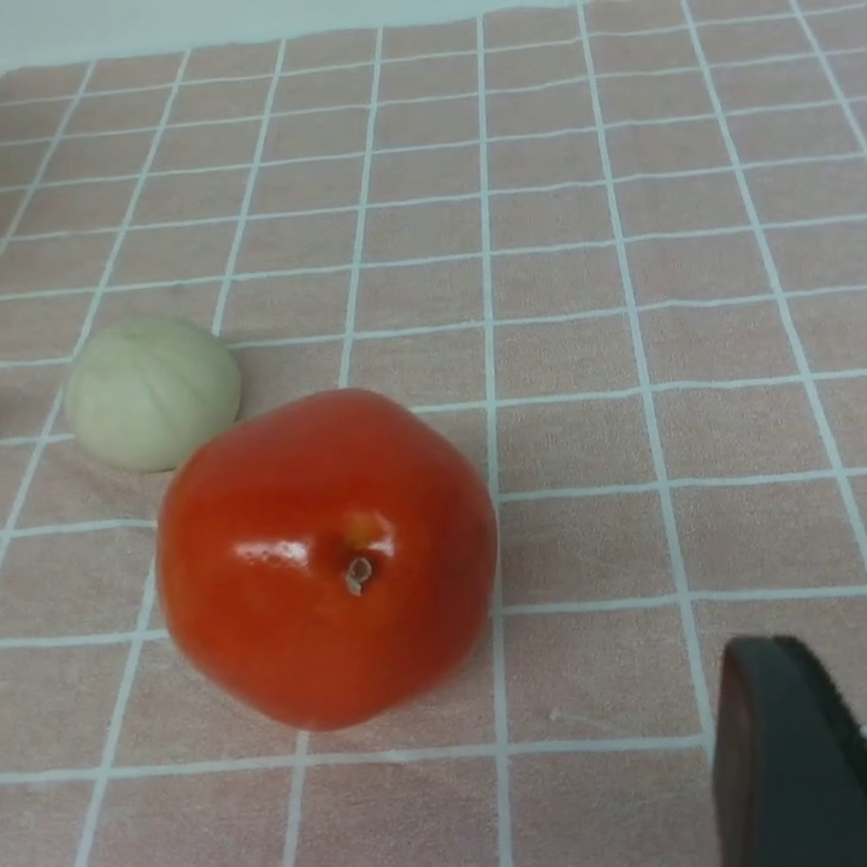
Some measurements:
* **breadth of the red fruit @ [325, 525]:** 0.08 m.
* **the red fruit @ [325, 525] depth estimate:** 0.23 m.
